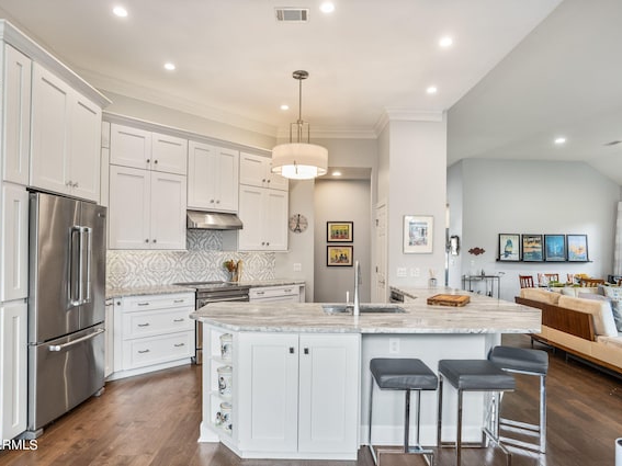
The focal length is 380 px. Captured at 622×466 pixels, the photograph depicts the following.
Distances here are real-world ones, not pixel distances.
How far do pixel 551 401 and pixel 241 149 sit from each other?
15.2ft

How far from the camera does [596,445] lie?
2.83 metres

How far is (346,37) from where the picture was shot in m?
3.41

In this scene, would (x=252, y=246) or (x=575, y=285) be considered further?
(x=575, y=285)

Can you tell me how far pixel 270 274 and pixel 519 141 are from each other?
5.73 m

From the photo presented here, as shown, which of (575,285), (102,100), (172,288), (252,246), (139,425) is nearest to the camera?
(139,425)

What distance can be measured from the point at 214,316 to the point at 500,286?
8.30 meters

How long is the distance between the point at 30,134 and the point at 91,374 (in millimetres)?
2101

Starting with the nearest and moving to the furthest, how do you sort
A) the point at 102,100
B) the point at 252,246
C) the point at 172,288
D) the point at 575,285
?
1. the point at 102,100
2. the point at 172,288
3. the point at 252,246
4. the point at 575,285

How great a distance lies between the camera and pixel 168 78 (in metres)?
4.34

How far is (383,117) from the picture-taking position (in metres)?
5.32

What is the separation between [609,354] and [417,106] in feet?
11.9

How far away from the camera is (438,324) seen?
259 centimetres

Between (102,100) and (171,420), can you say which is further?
(102,100)

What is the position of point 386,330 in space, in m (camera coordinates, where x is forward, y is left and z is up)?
(2.47, -0.49, -0.63)

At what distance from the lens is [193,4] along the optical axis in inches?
116

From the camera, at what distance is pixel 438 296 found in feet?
12.0

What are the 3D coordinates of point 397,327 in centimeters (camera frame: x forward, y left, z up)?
(249, -57, -62)

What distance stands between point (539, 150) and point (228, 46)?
24.9ft

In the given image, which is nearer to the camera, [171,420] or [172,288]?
[171,420]

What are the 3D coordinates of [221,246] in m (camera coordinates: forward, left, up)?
(5.48, 1.32, -0.19)

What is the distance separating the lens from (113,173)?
409cm

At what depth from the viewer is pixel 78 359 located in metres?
3.17
